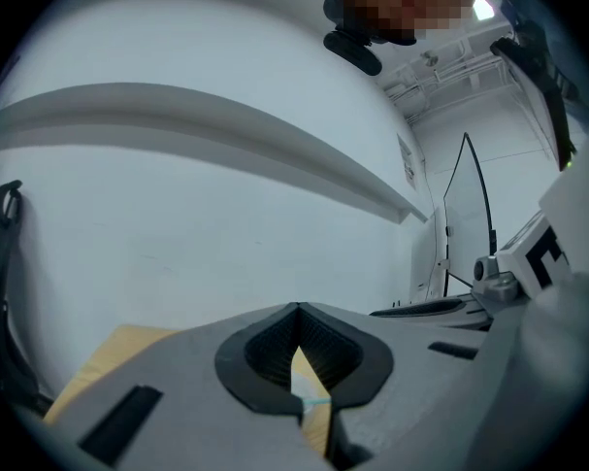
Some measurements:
[request] Give me the depth of point (406, 116). (Unit: inches) Leave out the unit.
[reply] 60.3
[request] Point (340, 180) — depth (inches)? Leave out the unit.
[reply] 32.7
[request] Point (319, 251) is less than 20 inches from camera, true? Write 1 for yes and 0 for no.
[reply] 0
[request] Depth estimate for point (224, 222), please. (Unit: inches) Leave out the unit.
[reply] 19.4
[request] Looking at this photo, is point (380, 124) farther from the camera than point (251, 301)? Write 1 for yes and 0 for no.
[reply] 1
[request] Estimate depth: point (275, 297). (Unit: inches) Leave out the unit.
[reply] 22.3
